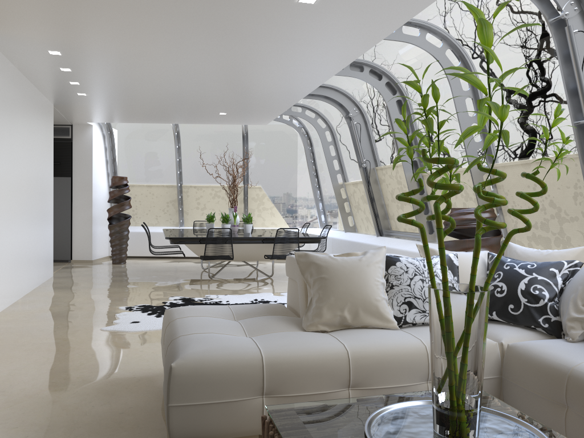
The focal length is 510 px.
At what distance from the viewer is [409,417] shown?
190 cm

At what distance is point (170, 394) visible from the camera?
239cm

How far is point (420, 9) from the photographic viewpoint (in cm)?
429

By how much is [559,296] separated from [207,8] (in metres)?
3.49

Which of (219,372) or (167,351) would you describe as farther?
(167,351)

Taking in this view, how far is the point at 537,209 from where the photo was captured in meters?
1.63

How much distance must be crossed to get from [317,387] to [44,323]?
3.70m

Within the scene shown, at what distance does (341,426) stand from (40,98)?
7.47 meters

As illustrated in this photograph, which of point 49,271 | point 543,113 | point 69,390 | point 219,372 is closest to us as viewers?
point 219,372

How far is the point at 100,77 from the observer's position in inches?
263

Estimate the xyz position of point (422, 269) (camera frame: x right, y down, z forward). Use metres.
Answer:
(0.83, 0.32, 3.23)

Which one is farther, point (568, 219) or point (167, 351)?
point (568, 219)

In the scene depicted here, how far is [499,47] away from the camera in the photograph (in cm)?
517

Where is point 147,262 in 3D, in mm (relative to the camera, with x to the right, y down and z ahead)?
(-3094, 937, 10865)

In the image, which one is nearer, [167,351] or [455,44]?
[167,351]

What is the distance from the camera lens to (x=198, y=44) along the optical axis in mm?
5269

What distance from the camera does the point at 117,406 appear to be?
3.04 meters

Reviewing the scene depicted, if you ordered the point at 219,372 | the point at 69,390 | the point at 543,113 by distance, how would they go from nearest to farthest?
the point at 219,372 → the point at 69,390 → the point at 543,113

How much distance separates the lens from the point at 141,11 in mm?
4396

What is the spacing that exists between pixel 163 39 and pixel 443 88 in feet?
11.2

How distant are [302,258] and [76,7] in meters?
3.01

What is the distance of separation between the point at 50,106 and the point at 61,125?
8.06ft

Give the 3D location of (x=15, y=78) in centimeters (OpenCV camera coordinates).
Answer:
(-340, -172, 621)
